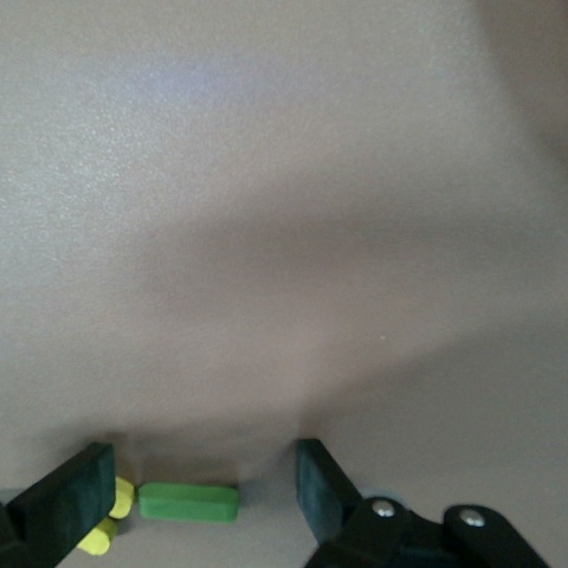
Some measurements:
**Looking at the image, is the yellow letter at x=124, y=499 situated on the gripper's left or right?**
left

